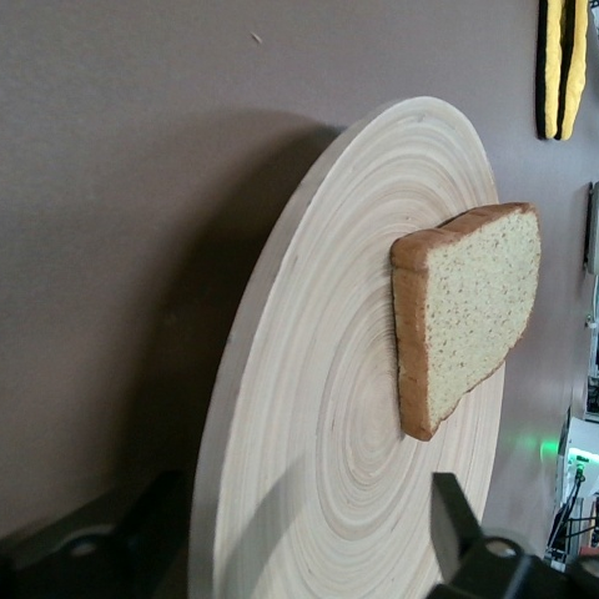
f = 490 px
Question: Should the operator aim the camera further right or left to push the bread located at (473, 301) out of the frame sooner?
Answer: left

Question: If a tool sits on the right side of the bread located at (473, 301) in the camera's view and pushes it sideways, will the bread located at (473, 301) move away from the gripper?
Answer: no

